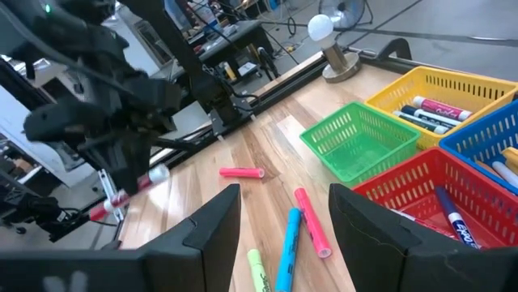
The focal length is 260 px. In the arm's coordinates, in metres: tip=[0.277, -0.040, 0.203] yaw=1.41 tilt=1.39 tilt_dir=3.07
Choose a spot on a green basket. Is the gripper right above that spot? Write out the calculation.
Green basket: pixel (358, 140)
Spot straight below the gripper: below the picture
Error right in the picture ≈ 0.074 m
Error up in the picture ≈ 0.302 m
Picture right, in the arm's axes = (cos(yaw), sin(yaw)) = (cos(1.41), sin(1.41)) = (0.160, 0.987)
Picture up, in the arm's axes = (-sin(yaw), cos(yaw)) = (-0.987, 0.160)
Move = error right × picture right + error up × picture up = 0.074 × (0.160, 0.987) + 0.302 × (-0.987, 0.160) = (-0.286, 0.121) m
Goal = tip + move = (0.277, -0.040) + (-0.286, 0.121) = (-0.009, 0.081) m
Length of the move = √((-0.286)² + 0.121²) = 0.311 m
Lined up (within 0.02 m)? 0.311 ≥ 0.02, so no
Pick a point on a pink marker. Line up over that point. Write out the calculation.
Pink marker: pixel (320, 243)
Spot straight below the gripper: below the picture
Error right in the picture ≈ -0.028 m
Error up in the picture ≈ 0.124 m
Picture right, in the arm's axes = (cos(yaw), sin(yaw)) = (cos(1.41), sin(1.41)) = (0.160, 0.987)
Picture up, in the arm's axes = (-sin(yaw), cos(yaw)) = (-0.987, 0.160)
Move = error right × picture right + error up × picture up = -0.028 × (0.160, 0.987) + 0.124 × (-0.987, 0.160) = (-0.127, -0.008) m
Goal = tip + move = (0.277, -0.040) + (-0.127, -0.008) = (0.150, -0.048) m
Length of the move = √((-0.127)² + (-0.008)²) = 0.127 m
Lined up to begin with (within 0.02 m)? 0.127 ≥ 0.02, so no
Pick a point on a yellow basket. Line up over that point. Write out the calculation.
Yellow basket: pixel (477, 93)
Spot straight below the gripper: below the picture
Error right in the picture ≈ 0.232 m
Error up in the picture ≈ 0.253 m
Picture right, in the arm's axes = (cos(yaw), sin(yaw)) = (cos(1.41), sin(1.41)) = (0.160, 0.987)
Picture up, in the arm's axes = (-sin(yaw), cos(yaw)) = (-0.987, 0.160)
Move = error right × picture right + error up × picture up = 0.232 × (0.160, 0.987) + 0.253 × (-0.987, 0.160) = (-0.213, 0.269) m
Goal = tip + move = (0.277, -0.040) + (-0.213, 0.269) = (0.064, 0.229) m
Length of the move = √((-0.213)² + 0.269²) = 0.343 m
Lined up to begin with (within 0.02 m)? 0.343 ≥ 0.02, so no
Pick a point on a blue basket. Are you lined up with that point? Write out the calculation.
Blue basket: pixel (477, 143)
Spot straight below the gripper: below the picture
Error right in the picture ≈ 0.177 m
Error up in the picture ≈ 0.169 m
Picture right, in the arm's axes = (cos(yaw), sin(yaw)) = (cos(1.41), sin(1.41)) = (0.160, 0.987)
Picture up, in the arm's axes = (-sin(yaw), cos(yaw)) = (-0.987, 0.160)
Move = error right × picture right + error up × picture up = 0.177 × (0.160, 0.987) + 0.169 × (-0.987, 0.160) = (-0.138, 0.202) m
Goal = tip + move = (0.277, -0.040) + (-0.138, 0.202) = (0.139, 0.162) m
Length of the move = √((-0.138)² + 0.202²) = 0.245 m
Lined up (within 0.02 m)? 0.245 ≥ 0.02, so no
